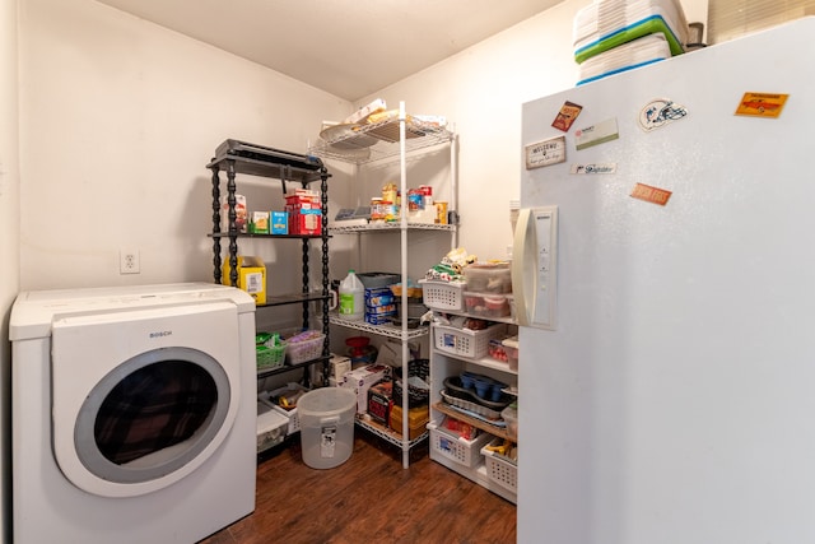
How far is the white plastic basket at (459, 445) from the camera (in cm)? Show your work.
Edge pixels: (427, 426), (491, 438)
Physical size ≈ 31.6 cm
Size in pixels = sqrt((491 - 427)^2 + (438 - 426)^2) = 65 px
Focal length ≈ 340 px
Distance = focal length * physical size / size in pixels = 340 * 31.6 / 65 = 165.3 cm
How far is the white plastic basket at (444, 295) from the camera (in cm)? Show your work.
Edge pixels: (422, 294), (463, 297)
Physical size ≈ 19.6 cm
Size in pixels = sqrt((463 - 422)^2 + (297 - 294)^2) = 41 px
Distance = focal length * physical size / size in pixels = 340 * 19.6 / 41 = 162.5 cm
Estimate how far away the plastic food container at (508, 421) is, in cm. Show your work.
Edge pixels: (513, 402), (514, 441)
Physical size ≈ 16.9 cm
Size in pixels = sqrt((514 - 513)^2 + (441 - 402)^2) = 39 px
Distance = focal length * physical size / size in pixels = 340 * 16.9 / 39 = 147.3 cm
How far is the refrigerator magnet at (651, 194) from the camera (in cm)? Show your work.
Edge pixels: (632, 189), (669, 199)
Physical size ≈ 8.4 cm
Size in pixels = sqrt((669 - 632)^2 + (199 - 189)^2) = 38 px
Distance = focal length * physical size / size in pixels = 340 * 8.4 / 38 = 75.2 cm
